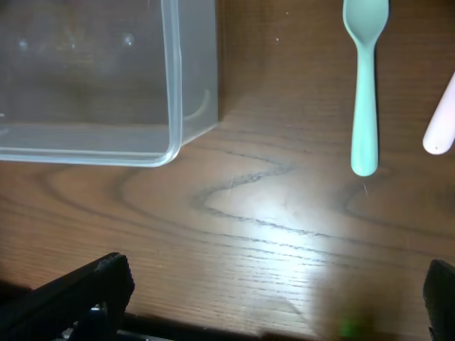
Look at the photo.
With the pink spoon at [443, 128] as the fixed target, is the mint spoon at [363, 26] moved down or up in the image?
down

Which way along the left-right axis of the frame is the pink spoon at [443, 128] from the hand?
right

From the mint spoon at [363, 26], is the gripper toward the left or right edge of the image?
left

